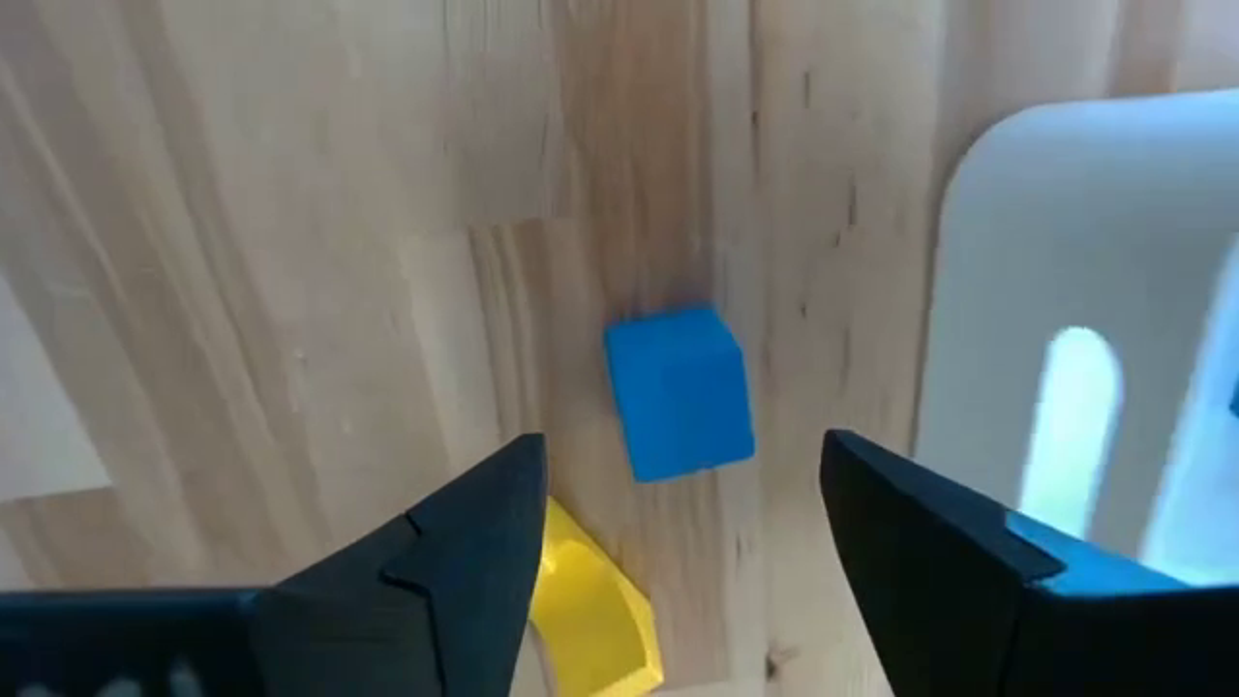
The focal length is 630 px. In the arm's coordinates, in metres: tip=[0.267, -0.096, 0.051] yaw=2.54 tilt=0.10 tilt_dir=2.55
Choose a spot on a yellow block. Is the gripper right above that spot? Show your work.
Yellow block: pixel (591, 610)
Spot straight below the gripper: (661, 383)
Offset right in the image ≈ -0.016 m
Offset up in the image ≈ -0.075 m
Image right, in the arm's axes = (cos(yaw), sin(yaw)) = (cos(2.54), sin(2.54)) = (-0.824, 0.566)
Image up, in the arm's axes = (-sin(yaw), cos(yaw)) = (-0.566, -0.824)
Move = offset right × image right + offset up × image up = -0.016 × (-0.824, 0.566) + (-0.075) × (-0.566, -0.824) = (0.056, 0.053) m
Target = tip + move = (0.267, -0.096) + (0.056, 0.053) = (0.323, -0.043) m
Length of the move = √(0.056² + 0.053²) = 0.077 m
Lined up (within 0.02 m)? 0.077 ≥ 0.02, so no
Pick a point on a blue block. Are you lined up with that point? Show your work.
Blue block: pixel (672, 351)
Spot straight below the gripper: (661, 383)
Offset right in the image ≈ 0.004 m
Offset up in the image ≈ 0.005 m
Image right, in the arm's axes = (cos(yaw), sin(yaw)) = (cos(2.54), sin(2.54)) = (-0.824, 0.566)
Image up, in the arm's axes = (-sin(yaw), cos(yaw)) = (-0.566, -0.824)
Move = offset right × image right + offset up × image up = 0.004 × (-0.824, 0.566) + 0.005 × (-0.566, -0.824) = (-0.006, -0.002) m
Target = tip + move = (0.267, -0.096) + (-0.006, -0.002) = (0.261, -0.098) m
Length of the move = √((-0.006)² + (-0.002)²) = 0.006 m
Lined up (within 0.02 m)? 0.006 < 0.02, so yes
